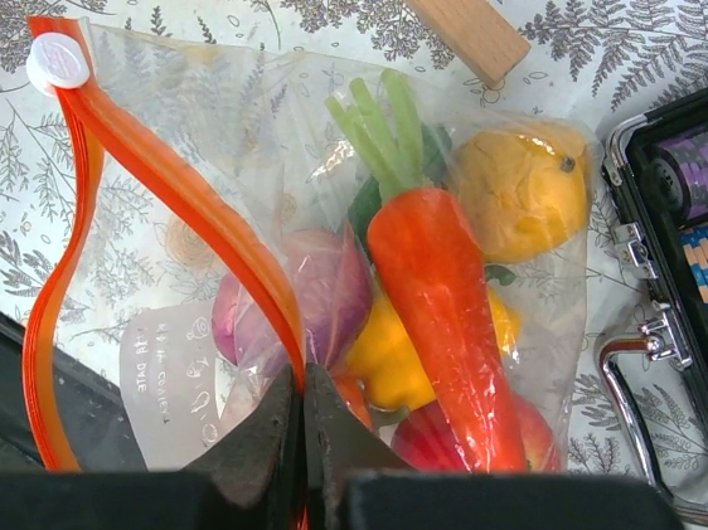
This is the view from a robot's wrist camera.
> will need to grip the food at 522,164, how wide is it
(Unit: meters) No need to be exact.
0.05 meters
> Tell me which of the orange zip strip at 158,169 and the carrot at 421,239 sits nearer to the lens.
The orange zip strip
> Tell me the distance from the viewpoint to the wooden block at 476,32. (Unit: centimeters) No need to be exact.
28 centimeters
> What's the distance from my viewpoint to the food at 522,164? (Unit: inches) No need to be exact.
9 inches
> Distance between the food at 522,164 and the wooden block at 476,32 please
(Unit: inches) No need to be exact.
4 inches
